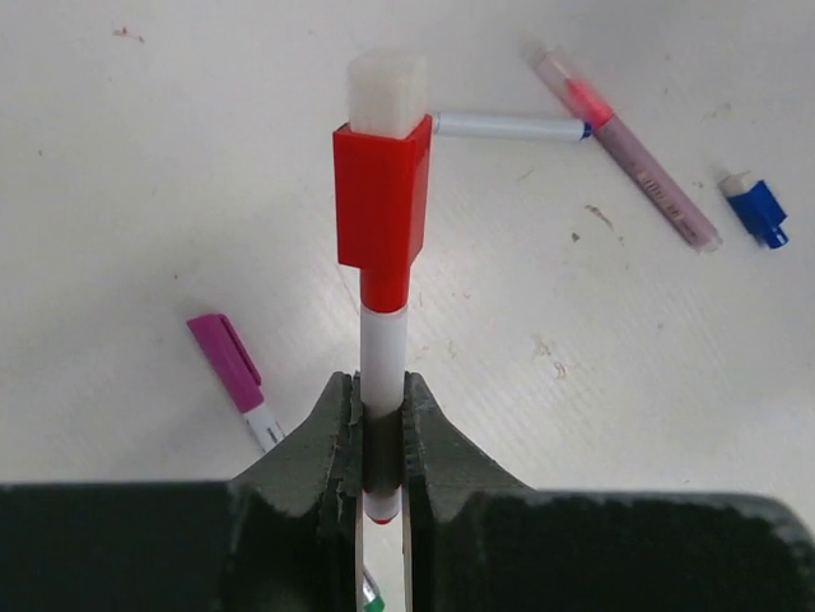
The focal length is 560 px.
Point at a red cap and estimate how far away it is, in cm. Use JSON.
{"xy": [382, 165], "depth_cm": 8.0}
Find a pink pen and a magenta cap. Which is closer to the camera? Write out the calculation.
Pink pen: at (562, 79), depth ~ 25.0 cm
Magenta cap: at (210, 328), depth ~ 21.4 cm
Depths: 21.4 < 25.0
Closer: magenta cap
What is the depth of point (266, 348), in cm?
22.6
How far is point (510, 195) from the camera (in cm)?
24.7
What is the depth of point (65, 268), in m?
0.21
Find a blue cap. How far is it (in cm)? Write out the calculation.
Position in the image: (754, 203)
Opposite edges: (735, 175), (782, 245)
Span in the image = sqrt((782 - 735)**2 + (245 - 175)**2) = 84 px
Actual span ~ 4.0 cm
Distance = focal length * actual span / span in the image = 560 * 4.0 / 84 = 26.7 cm
